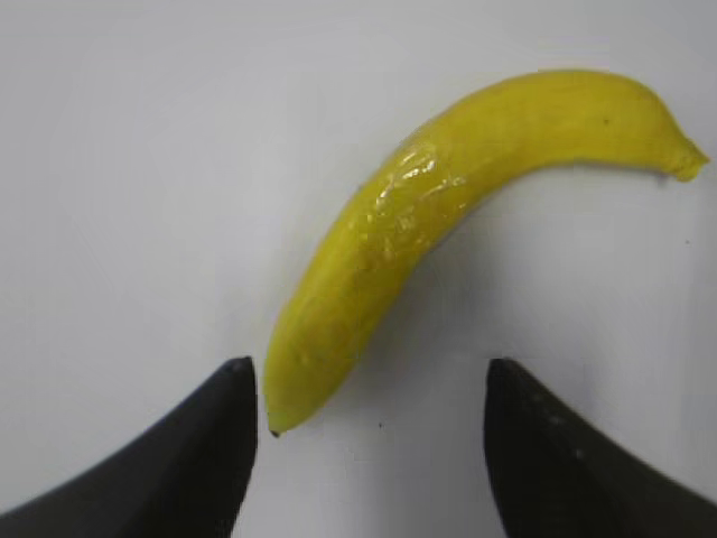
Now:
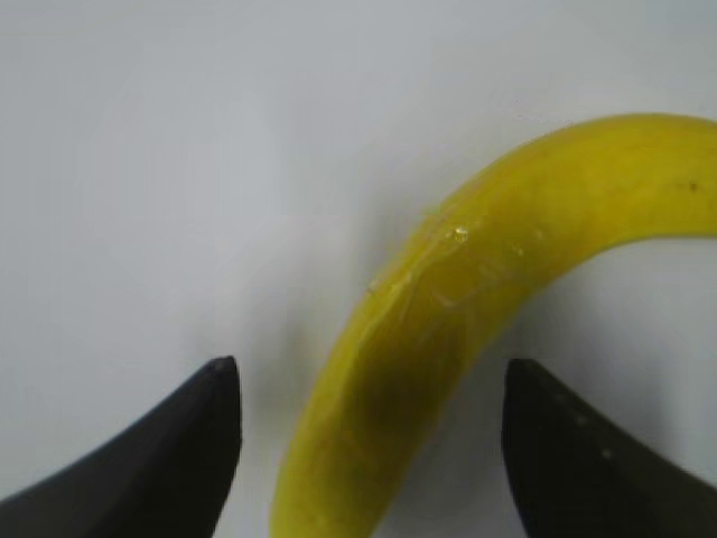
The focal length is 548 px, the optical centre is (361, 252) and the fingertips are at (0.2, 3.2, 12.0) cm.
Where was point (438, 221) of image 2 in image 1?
[408, 146]
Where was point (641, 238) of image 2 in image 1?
[565, 159]
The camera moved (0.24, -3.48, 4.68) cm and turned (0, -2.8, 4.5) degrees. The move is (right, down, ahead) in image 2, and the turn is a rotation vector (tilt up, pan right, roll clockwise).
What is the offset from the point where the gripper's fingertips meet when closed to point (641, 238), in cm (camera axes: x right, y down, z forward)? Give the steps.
Same point in image 1: (565, 159)
Lens distortion: small
Without the rotation = (565, 159) rotated by (0, 2.8, -4.5) degrees = (588, 140)
Disparity in y = 140 − 238 = -98 px
Pixels from centre = 140 − 252 = -112 px
Depth = (focal length × move down − pixels from centre × move ahead) / disparity = (548 × (-3.48) − (-112) × 4.68) / (-98) = (-1907.04 − (-524.16)) / (-98) = -1382.88 / (-98) = 14.1 cm
Right of the camera = (x − centre x) × depth / focal length = (641 − 361) × 14.1 / 548 = 7.2 cm
Down from the camera = (y − centre y) × depth / focal length = (238 − 252) × 14.1 / 548 = -0.4 cm
From the fingertips = (right, down, depth) − fingertips = (7.2, -0.4, 14.1) − (0.2, 3.2, 12.0) = (7.0, -3.6, 2.1) cm
Between the fingers? no
